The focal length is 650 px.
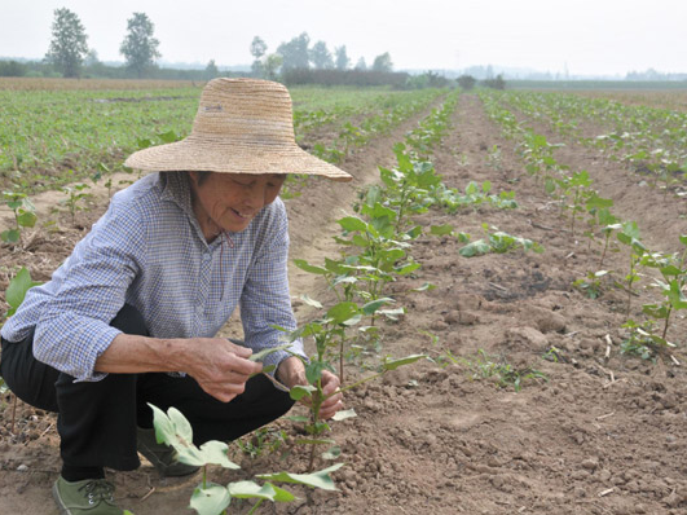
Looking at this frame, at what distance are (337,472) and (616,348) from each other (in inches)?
62.2

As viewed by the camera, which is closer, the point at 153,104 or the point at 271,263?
the point at 271,263

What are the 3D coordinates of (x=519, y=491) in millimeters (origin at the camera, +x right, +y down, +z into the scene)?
(546, 724, 2007)

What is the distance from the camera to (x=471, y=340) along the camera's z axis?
3.11 meters

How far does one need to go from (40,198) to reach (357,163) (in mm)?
4247

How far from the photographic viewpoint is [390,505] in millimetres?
1950

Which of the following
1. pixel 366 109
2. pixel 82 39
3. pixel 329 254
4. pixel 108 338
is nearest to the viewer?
pixel 108 338

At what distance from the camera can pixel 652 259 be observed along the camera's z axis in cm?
316

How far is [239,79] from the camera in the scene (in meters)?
1.85

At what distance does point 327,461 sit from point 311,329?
0.68 meters

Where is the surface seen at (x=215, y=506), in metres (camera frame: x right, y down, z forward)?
(-0.21, 0.41, 1.07)

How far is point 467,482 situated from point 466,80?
2255 inches

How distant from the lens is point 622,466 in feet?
6.98

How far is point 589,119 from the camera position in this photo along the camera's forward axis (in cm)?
1728

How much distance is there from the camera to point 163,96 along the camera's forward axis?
2944 centimetres

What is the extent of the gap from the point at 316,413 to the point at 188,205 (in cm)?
73

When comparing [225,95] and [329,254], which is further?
[329,254]

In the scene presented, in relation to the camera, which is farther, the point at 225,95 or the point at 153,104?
the point at 153,104

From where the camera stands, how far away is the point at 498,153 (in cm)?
995

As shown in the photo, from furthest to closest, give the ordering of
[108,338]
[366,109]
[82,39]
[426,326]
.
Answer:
[82,39] > [366,109] > [426,326] > [108,338]

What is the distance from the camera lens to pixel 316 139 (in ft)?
35.0

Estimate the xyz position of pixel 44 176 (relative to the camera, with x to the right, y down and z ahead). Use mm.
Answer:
(-3022, -818, 6516)

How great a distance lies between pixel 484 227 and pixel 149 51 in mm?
81591
